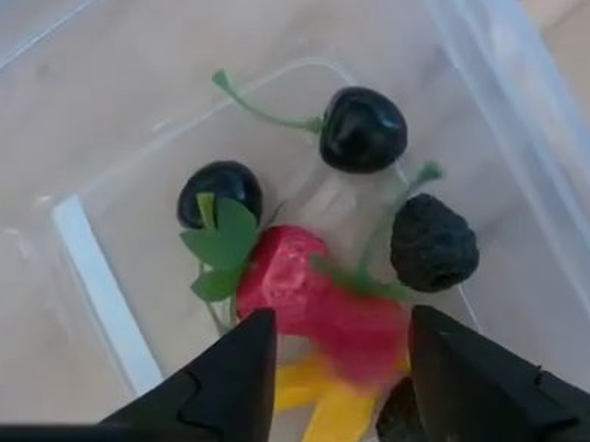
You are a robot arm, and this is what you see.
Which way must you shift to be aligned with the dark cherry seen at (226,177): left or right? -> Left!
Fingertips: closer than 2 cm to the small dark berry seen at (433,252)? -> no
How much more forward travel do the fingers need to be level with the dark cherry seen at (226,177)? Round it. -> Roughly 0.05 m ahead of the tips.
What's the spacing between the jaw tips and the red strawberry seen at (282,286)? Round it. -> It measures 0.03 m.
